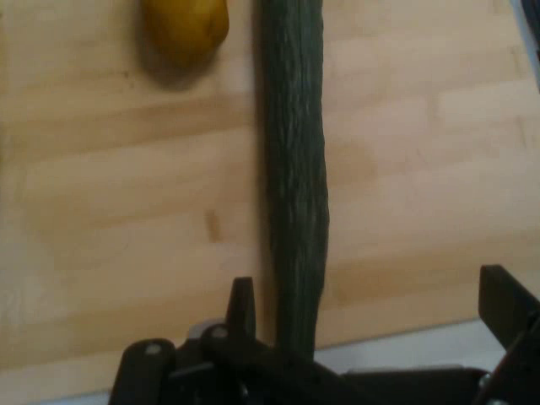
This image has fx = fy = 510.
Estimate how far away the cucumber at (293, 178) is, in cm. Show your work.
Physical size ~ 3.3 cm
Edge pixels: (266, 179), (325, 177)
Size in the image = sqrt((325 - 266)**2 + (179 - 177)**2) = 59 px
Distance from the camera = focal length * physical size / size in the image = 510 * 3.3 / 59 = 28.5 cm
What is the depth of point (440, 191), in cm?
31.3
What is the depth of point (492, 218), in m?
0.31
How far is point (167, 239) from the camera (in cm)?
30.5
